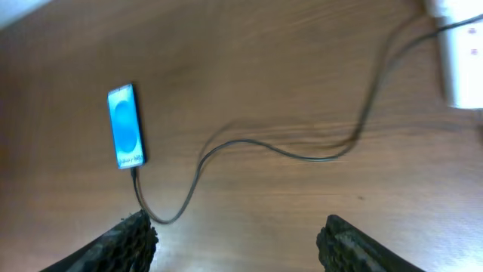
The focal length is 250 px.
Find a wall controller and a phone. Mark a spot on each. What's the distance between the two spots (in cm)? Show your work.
Wall controller: at (462, 38), depth ~ 26.5 cm
Phone: at (121, 97), depth ~ 49.1 cm
Offset in the image plane ~ 48.1 cm
Depth offset = 49.1 - 26.5 = 22.6 cm
Distance = sqrt(offset in the image plane**2 + depth offset**2) = sqrt(48.1**2 + 22.6**2) = 53.1 cm
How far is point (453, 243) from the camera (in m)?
0.289
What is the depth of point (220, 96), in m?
0.412
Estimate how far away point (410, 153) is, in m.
0.306
